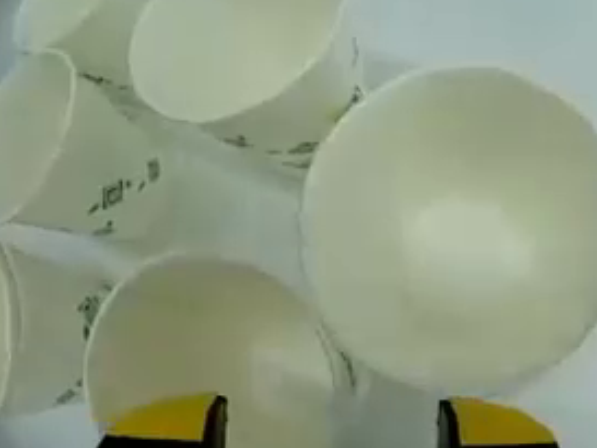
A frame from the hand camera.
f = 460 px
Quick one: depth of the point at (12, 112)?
16.7 centimetres

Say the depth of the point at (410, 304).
9.7 centimetres

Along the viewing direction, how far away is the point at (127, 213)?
19.0 centimetres

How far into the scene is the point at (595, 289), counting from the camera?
7.8 centimetres

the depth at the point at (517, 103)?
9.4 centimetres

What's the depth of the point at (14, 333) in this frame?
12.6 centimetres

